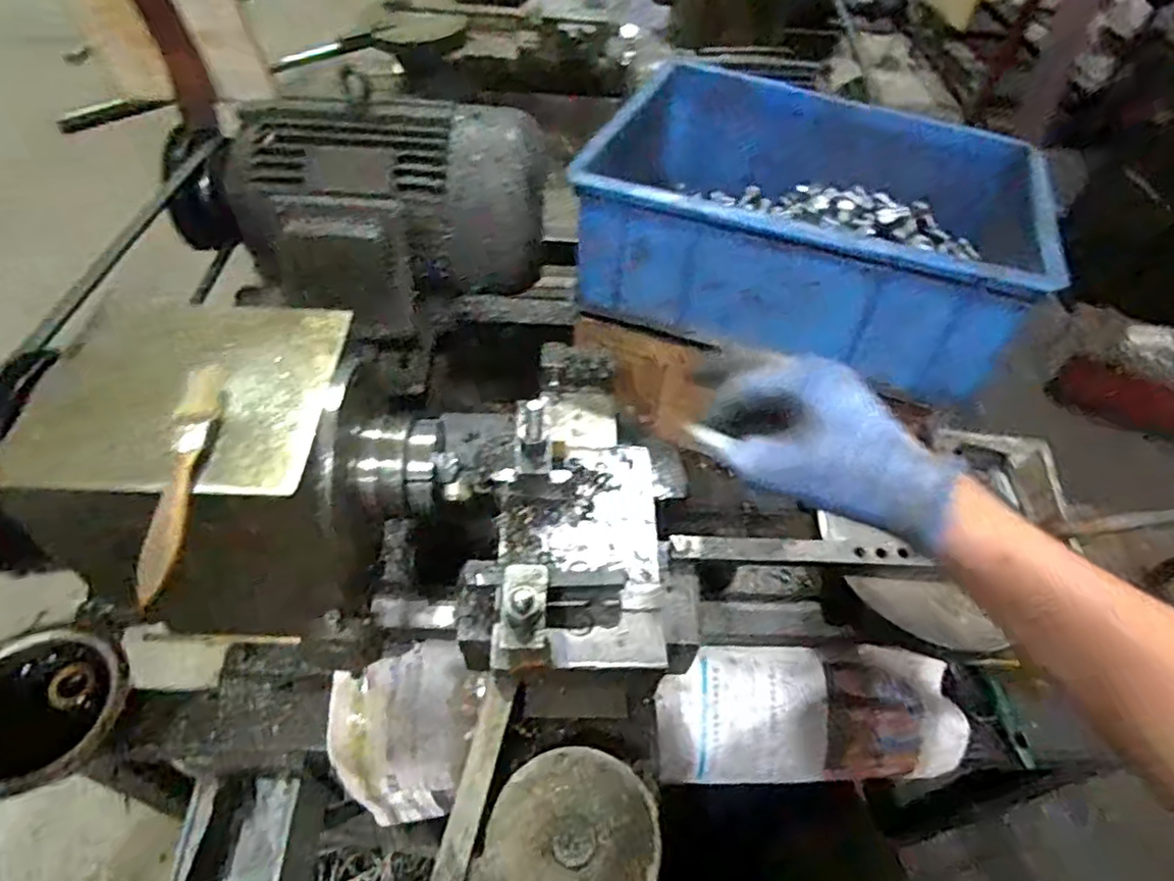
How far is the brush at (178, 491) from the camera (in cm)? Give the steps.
Edge pixels: (213, 365), (140, 608)
Physical size across the view ~ 14.1 cm
Apparent size = sqrt((213 - 140)**2 + (608 - 365)**2) = 254 px
Focal length ~ 670 px
Distance = focal length * physical size / apparent size = 670 * 14.1 / 254 = 37.2 cm
